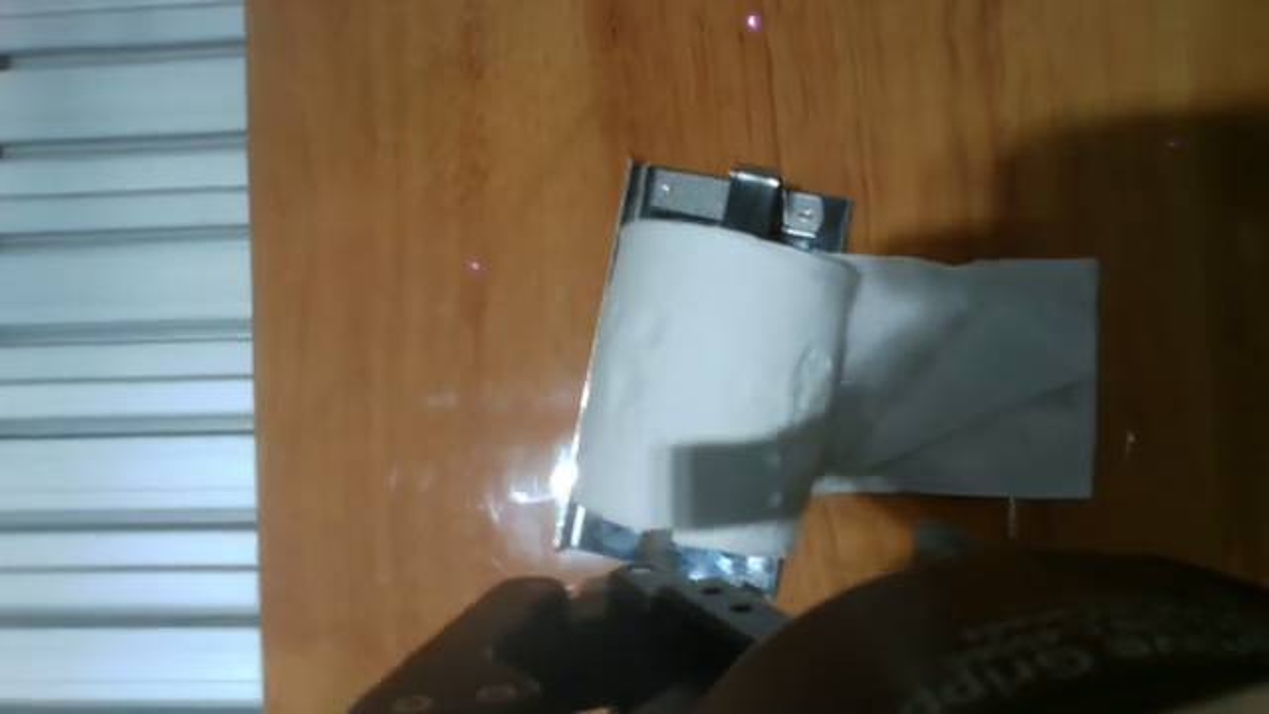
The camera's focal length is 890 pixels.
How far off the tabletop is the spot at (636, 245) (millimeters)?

93 millimetres

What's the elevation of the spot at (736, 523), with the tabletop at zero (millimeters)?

107 millimetres

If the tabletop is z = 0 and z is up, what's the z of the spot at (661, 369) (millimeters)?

109 millimetres

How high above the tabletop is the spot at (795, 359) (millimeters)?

104 millimetres

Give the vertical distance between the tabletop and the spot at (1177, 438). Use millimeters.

0 millimetres

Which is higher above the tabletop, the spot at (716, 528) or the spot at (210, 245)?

the spot at (716, 528)

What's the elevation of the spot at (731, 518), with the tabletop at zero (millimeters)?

108 millimetres

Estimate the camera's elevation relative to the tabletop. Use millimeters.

413 millimetres

